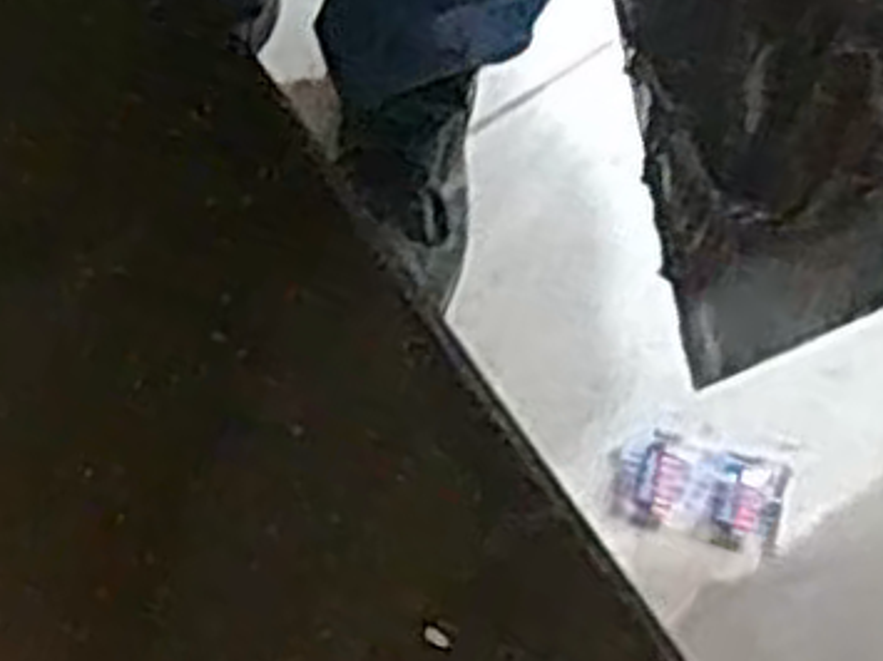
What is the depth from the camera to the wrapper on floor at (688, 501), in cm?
120.6
